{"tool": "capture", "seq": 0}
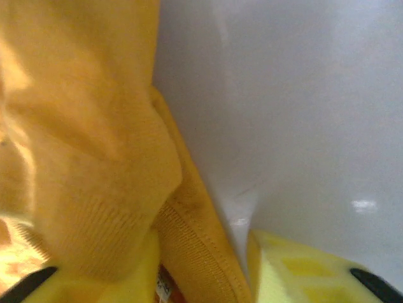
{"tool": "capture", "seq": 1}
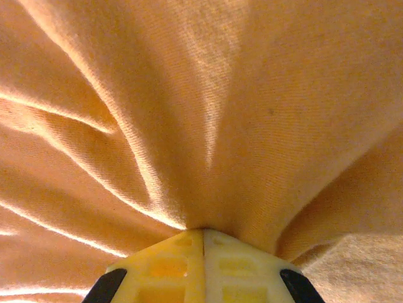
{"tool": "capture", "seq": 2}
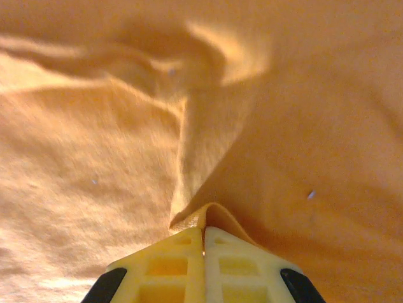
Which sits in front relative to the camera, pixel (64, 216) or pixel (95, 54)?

pixel (95, 54)

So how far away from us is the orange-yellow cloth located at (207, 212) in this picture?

roughly 10.7 cm

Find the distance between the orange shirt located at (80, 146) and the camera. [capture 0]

roughly 6.4 cm

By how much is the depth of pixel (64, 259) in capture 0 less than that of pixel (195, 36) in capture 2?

2.3 cm

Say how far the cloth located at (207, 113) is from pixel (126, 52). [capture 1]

roughly 2.5 cm

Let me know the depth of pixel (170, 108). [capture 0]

roughly 8.3 cm

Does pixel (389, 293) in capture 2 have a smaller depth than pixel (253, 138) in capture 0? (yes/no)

no

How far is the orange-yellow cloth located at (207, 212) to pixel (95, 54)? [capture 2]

roughly 7.6 cm

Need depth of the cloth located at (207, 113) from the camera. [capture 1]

roughly 6.7 cm

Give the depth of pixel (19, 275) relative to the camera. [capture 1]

roughly 11.7 cm

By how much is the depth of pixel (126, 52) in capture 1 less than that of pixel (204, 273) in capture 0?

2.9 cm

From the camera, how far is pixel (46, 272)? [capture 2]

roughly 13.3 cm

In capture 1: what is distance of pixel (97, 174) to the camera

roughly 8.1 cm

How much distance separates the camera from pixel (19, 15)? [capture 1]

roughly 6.1 cm

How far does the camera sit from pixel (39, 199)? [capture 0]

roughly 6.8 cm

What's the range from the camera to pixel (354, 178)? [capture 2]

roughly 10.3 cm

